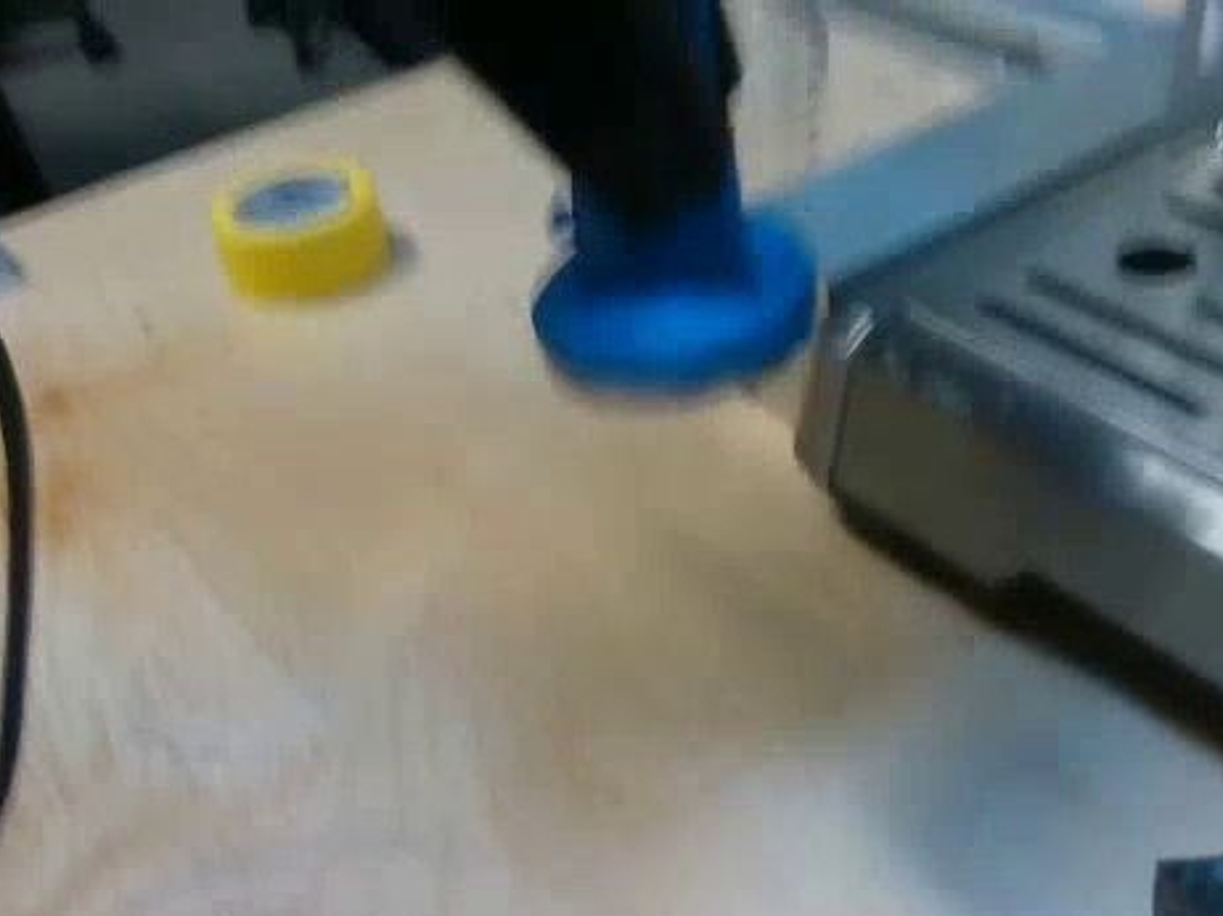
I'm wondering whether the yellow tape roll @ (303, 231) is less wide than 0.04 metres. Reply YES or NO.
NO

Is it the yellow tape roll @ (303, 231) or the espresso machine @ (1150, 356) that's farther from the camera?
yellow tape roll

